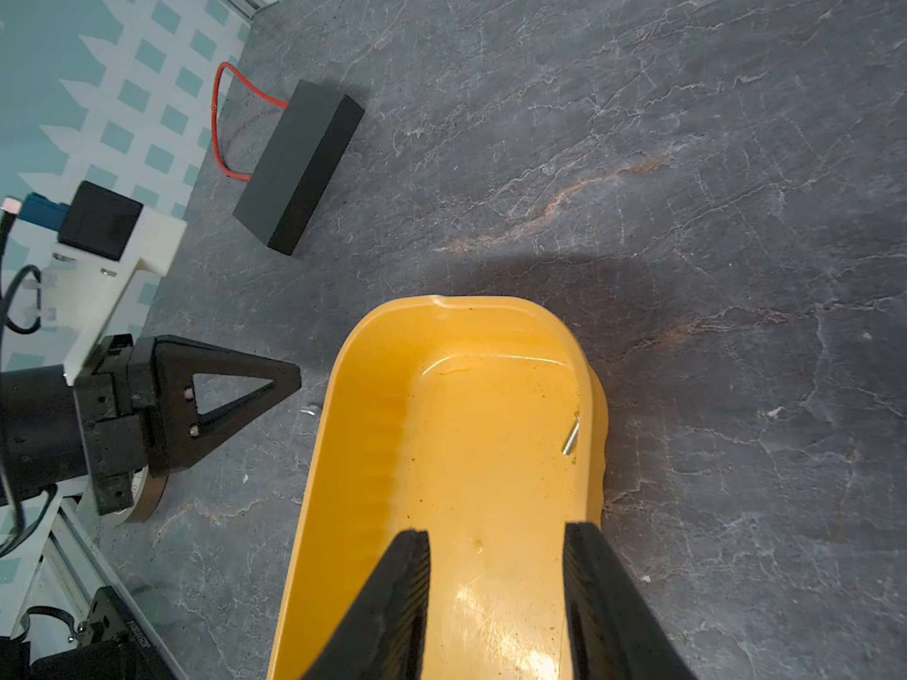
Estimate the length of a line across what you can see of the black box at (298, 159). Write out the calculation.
True size ≈ 16.0 cm
Edge pixels: (259, 238), (334, 89)
Apparent size = √((334 − 259)² + (238 − 89)²) = 167 px
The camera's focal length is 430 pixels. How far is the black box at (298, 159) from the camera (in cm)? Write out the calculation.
Depth = focal length × true size / apparent size = 430 × 16.0 / 167 = 41.2 cm
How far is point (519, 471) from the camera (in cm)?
25.1
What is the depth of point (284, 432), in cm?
37.5
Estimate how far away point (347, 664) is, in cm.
6.0
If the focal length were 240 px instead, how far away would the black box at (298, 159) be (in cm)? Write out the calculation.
Depth = focal length × true size / apparent size = 240 × 16.0 / 167 = 23.0 cm
